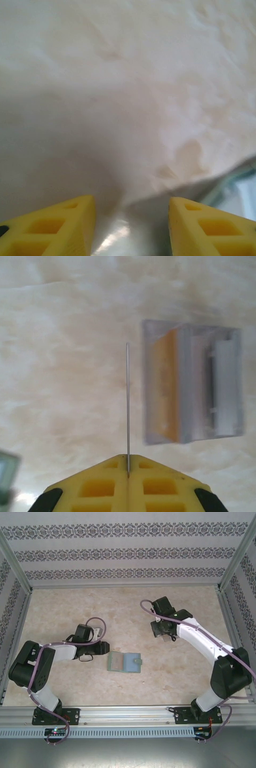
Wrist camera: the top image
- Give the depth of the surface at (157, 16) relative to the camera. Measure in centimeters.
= 12.5
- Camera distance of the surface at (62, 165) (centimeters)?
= 9.1
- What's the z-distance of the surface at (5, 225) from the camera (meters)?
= 0.065
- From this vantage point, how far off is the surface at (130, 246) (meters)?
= 0.105
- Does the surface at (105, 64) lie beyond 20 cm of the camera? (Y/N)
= N.
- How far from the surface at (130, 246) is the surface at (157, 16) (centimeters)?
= 12.9
